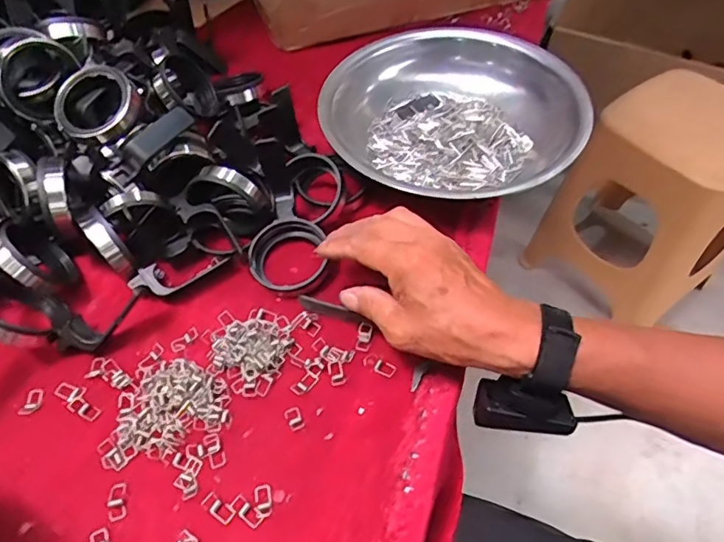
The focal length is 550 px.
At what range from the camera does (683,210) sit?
0.850 meters

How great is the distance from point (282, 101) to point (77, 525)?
0.377m

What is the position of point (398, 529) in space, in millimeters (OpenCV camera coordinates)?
(24, 170, 359)

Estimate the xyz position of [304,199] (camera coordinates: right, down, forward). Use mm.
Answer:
(-54, -67, 511)

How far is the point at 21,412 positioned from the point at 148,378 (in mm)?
96

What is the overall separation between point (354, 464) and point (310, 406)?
0.054 metres

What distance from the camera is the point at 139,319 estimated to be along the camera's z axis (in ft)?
1.524

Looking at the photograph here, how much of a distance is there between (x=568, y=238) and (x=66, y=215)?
84.2 cm

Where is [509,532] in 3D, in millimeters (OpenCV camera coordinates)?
(119, 212, 442)

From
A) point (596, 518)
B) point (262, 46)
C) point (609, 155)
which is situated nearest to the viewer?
point (262, 46)

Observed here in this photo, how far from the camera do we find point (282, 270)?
0.484 metres

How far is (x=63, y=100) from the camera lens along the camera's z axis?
46.0cm

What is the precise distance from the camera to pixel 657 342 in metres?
0.352

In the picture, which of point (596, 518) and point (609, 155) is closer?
point (609, 155)

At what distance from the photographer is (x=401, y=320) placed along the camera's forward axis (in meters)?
0.378

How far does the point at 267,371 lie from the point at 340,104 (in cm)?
25.5

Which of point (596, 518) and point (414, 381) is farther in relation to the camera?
point (596, 518)

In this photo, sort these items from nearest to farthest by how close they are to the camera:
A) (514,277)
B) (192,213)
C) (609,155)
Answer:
(192,213)
(609,155)
(514,277)

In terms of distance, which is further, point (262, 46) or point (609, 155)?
point (609, 155)

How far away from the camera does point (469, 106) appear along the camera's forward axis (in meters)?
0.551

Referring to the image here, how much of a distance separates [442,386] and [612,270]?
29.21 inches

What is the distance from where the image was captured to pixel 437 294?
368 mm

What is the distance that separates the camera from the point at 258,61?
0.665 m
